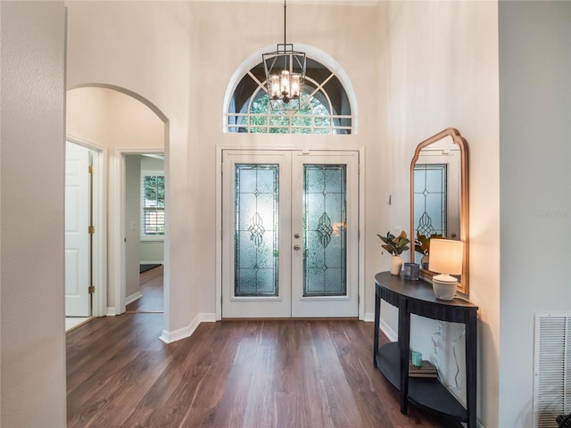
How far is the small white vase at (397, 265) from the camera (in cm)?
232.2
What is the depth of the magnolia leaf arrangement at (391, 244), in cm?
231.2
